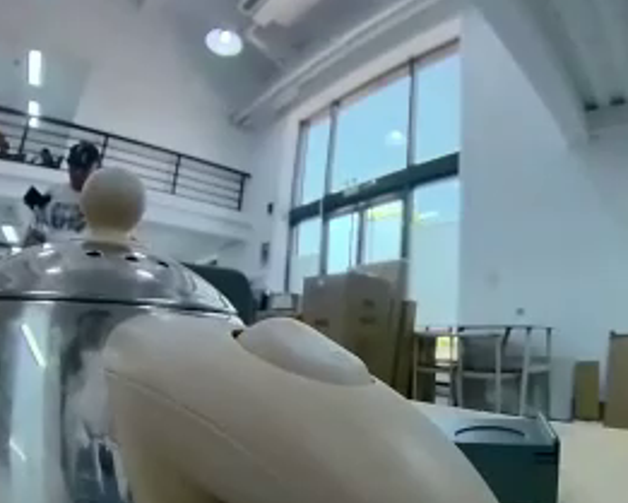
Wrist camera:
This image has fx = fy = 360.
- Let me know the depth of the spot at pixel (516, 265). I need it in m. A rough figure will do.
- Roughly 3.04 m from the viewpoint.
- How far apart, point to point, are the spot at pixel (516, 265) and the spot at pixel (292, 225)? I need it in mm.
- Close to 3916 mm.
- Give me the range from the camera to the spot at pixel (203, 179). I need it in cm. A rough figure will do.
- Roughly 702 cm from the viewpoint.
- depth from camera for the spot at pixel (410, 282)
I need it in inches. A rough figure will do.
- Roughly 164 in from the viewpoint.
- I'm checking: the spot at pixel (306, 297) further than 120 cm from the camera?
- Yes
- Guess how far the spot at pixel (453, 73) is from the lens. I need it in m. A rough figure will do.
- Looks like 4.21 m.
